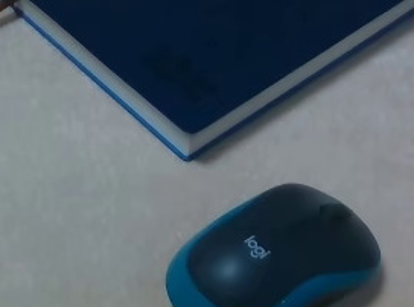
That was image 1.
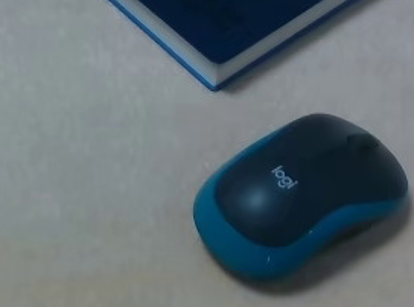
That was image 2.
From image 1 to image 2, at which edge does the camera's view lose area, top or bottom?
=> Top
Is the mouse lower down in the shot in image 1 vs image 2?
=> Yes
